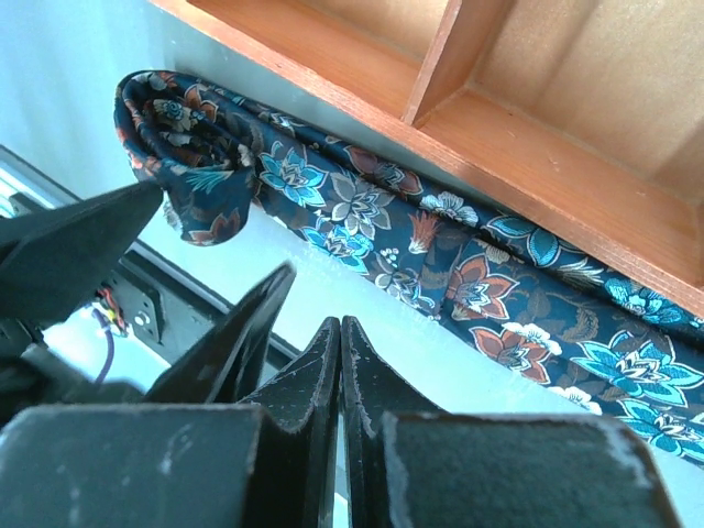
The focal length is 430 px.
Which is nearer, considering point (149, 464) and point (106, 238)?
point (149, 464)

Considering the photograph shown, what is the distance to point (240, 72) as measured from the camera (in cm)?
20.1

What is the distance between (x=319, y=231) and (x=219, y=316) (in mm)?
175

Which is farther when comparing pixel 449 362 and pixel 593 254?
pixel 449 362

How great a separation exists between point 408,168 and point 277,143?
6.0cm

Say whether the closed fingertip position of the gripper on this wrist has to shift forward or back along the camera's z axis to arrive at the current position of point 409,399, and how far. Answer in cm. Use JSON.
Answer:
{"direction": "back", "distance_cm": 7.0}

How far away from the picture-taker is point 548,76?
0.13 metres

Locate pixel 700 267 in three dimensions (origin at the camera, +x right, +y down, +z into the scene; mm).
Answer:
(87, 0, 106)

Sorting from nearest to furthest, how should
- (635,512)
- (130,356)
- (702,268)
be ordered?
(635,512), (702,268), (130,356)

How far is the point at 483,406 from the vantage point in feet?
0.78

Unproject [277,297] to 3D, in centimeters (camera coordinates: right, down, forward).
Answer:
(-3.0, 1.2, 17.7)

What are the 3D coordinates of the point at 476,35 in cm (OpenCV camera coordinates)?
(3.6, -6.6, 12.2)

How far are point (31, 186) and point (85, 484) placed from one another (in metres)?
0.47

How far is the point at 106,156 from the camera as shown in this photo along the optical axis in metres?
0.30

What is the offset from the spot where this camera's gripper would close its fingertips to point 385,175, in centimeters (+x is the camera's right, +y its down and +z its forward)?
(1.8, -5.9, 3.3)

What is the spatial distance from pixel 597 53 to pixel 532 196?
5.3cm

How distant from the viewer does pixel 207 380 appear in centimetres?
13.1

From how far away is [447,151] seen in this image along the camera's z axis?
11.5cm

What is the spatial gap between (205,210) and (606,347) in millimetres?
175

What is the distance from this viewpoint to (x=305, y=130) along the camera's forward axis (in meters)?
0.19

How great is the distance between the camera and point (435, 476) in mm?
31

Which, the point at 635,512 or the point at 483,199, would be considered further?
the point at 483,199

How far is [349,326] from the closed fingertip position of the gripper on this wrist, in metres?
0.02

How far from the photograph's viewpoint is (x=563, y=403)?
20.5 centimetres

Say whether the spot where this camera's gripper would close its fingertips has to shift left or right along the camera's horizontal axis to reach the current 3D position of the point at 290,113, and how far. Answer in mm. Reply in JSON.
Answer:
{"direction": "left", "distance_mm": 24}

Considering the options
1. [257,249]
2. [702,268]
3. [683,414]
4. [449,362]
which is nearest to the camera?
[702,268]

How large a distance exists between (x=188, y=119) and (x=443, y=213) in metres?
0.14
